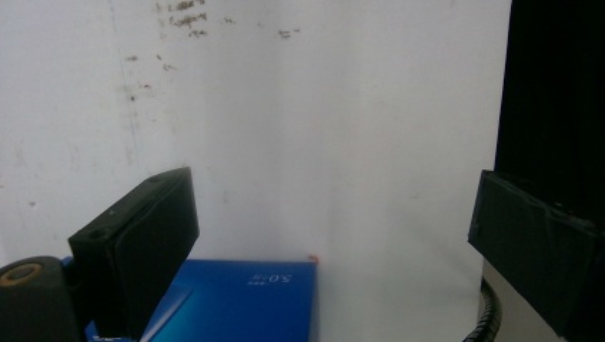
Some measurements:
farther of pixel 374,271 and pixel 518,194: pixel 374,271
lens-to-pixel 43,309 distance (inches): 2.1
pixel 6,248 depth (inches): 11.9
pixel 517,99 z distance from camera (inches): 13.1
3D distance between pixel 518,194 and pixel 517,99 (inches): 12.7
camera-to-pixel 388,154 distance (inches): 9.8
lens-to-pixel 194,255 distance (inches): 11.2
